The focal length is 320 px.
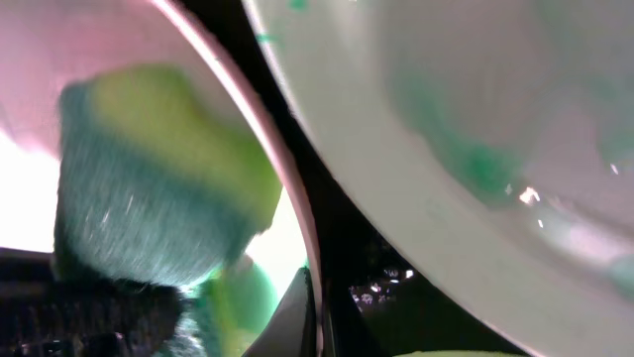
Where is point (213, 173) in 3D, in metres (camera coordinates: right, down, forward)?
(-0.031, -0.001, 0.098)

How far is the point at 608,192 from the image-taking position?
0.066 meters

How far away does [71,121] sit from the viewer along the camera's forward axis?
9.6 cm

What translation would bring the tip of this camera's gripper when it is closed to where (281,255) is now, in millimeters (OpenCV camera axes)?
(-10, -10, 9)

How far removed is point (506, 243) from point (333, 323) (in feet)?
0.145

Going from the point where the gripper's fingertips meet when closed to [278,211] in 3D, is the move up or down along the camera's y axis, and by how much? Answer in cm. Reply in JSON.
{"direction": "up", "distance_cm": 2.4}

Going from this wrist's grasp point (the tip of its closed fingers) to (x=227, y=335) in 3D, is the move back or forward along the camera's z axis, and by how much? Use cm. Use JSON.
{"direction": "forward", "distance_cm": 2.8}

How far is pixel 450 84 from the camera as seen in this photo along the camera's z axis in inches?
2.71

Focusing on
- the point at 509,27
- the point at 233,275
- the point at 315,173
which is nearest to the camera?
the point at 509,27

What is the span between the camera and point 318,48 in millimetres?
72

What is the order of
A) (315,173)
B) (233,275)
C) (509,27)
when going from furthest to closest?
(233,275)
(315,173)
(509,27)

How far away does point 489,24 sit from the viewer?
0.061 metres

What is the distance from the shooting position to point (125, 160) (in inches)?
3.80

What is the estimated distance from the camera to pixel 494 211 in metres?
0.075

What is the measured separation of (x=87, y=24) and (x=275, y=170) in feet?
0.227

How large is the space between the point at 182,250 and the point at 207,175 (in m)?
0.027

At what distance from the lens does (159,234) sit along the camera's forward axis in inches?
3.99

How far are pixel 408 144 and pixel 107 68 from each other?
0.090 meters

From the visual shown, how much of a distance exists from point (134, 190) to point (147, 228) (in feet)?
0.041

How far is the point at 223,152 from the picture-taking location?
0.314ft

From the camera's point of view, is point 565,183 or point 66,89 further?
point 66,89

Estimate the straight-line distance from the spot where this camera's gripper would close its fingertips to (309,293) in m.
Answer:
0.016

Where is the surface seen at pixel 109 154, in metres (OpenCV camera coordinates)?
(-0.062, -0.007, 0.096)

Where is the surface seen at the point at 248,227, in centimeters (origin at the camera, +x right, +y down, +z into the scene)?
(-2.1, 1.6, 10.4)

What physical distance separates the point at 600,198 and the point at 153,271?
118 millimetres

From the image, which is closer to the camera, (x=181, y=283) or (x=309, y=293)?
(x=309, y=293)

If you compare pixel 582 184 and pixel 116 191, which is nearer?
pixel 582 184
